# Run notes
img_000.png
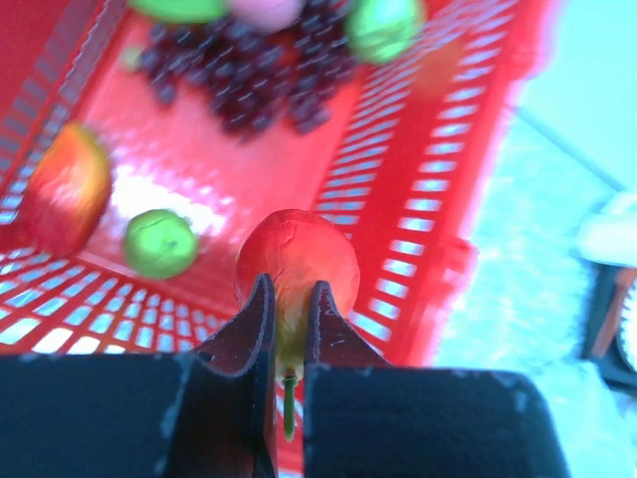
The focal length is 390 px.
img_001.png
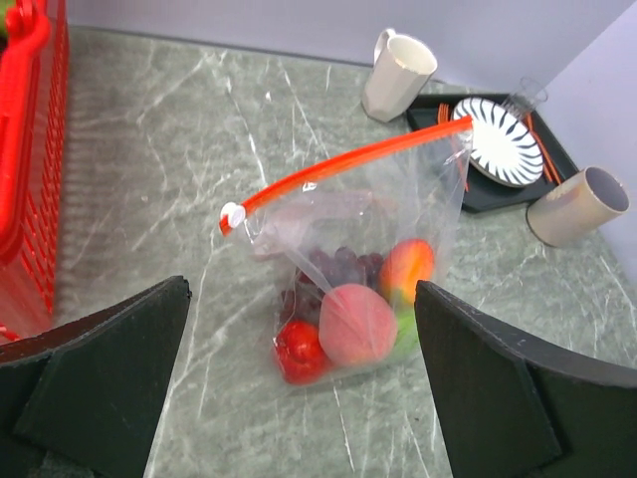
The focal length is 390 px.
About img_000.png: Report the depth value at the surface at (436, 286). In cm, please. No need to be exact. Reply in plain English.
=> The surface at (436, 286) is at a depth of 25 centimeters.
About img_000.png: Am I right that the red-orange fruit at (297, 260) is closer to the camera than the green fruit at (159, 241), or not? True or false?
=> True.
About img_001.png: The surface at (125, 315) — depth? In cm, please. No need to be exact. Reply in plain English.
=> The range from the camera to the surface at (125, 315) is 10 centimeters.
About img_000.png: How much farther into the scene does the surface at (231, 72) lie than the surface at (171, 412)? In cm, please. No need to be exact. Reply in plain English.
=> Seen from the camera, the surface at (231, 72) lies further off than the surface at (171, 412) by about 34 centimeters.
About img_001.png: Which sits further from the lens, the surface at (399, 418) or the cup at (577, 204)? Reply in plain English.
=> Of the cup at (577, 204) and the surface at (399, 418), the one with the larger depth is the cup at (577, 204).
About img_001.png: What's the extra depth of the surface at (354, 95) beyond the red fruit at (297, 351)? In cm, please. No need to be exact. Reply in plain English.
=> The depth gap between the red fruit at (297, 351) and the farther surface at (354, 95) is 30 centimeters.
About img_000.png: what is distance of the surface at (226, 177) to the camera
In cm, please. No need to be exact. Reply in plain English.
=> The surface at (226, 177) lies at roughly 42 centimeters from the camera.
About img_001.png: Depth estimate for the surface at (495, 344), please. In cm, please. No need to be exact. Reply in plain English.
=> The image puts the surface at (495, 344) at a depth of 9 centimeters.
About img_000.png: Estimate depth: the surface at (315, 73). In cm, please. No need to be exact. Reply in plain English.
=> From the lens, the surface at (315, 73) is about 41 centimeters away.
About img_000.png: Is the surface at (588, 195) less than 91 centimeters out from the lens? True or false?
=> True.
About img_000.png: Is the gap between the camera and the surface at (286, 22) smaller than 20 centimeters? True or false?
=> False.
